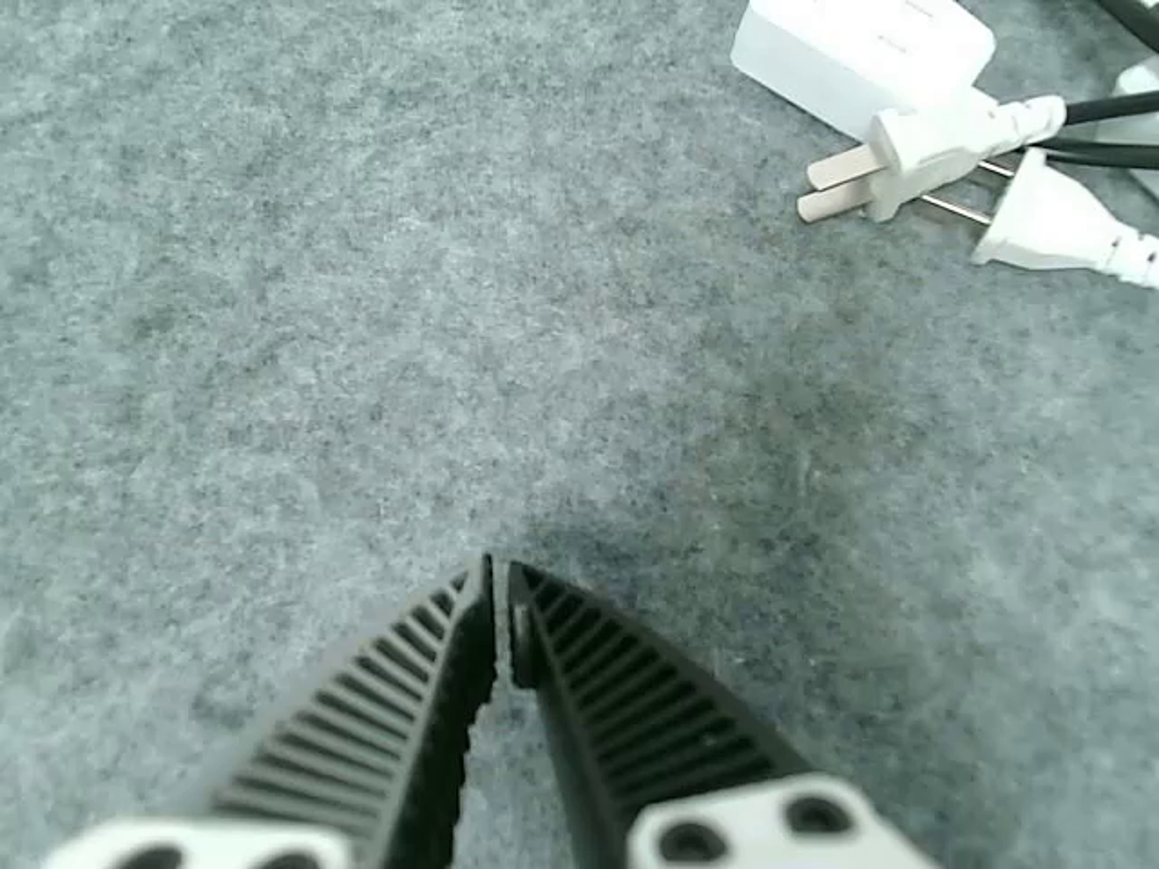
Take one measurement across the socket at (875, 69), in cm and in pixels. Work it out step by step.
Physical span ≈ 4.7 cm
Endpoints: (739, 69), (982, 69)
Span in the image = 982 − 739 = 243 px
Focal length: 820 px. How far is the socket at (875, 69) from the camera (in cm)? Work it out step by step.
Depth = focal length × physical span ÷ span in the image = 820 × 4.7 ÷ 243 = 15.9 cm
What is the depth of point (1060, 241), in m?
0.16
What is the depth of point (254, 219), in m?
0.17
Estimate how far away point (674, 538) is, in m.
0.16
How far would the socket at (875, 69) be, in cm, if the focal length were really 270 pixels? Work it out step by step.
Depth = focal length × physical span ÷ span in the image = 270 × 4.7 ÷ 243 = 5.2 cm
